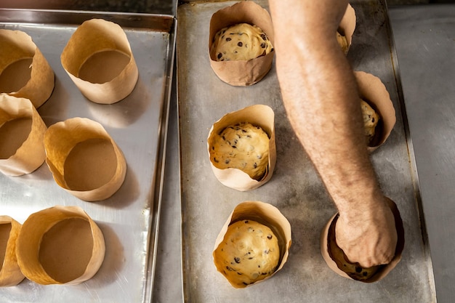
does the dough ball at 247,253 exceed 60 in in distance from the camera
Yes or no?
No.

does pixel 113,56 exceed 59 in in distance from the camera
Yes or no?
No.

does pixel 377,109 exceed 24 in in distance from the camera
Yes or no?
Yes.

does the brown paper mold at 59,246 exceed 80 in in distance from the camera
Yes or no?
No.

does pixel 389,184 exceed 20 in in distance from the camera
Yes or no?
Yes.

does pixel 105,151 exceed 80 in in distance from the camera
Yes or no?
No.

